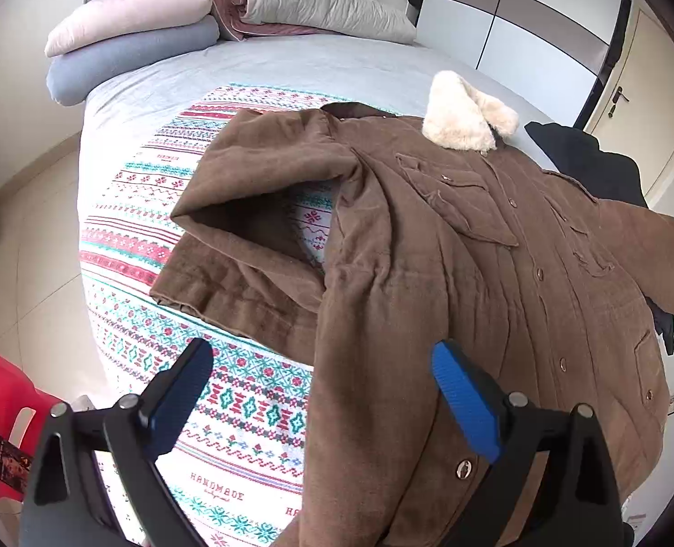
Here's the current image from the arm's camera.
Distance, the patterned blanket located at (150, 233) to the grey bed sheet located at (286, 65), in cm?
59.8 centimeters
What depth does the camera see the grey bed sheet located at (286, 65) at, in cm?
Roughly 56.5 centimeters.
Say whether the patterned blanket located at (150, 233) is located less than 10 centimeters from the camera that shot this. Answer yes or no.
No.
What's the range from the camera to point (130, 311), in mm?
188 millimeters.
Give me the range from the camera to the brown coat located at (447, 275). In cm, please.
Roughly 20.4 centimeters.
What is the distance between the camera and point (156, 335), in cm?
Roughly 18.3 centimeters from the viewpoint.
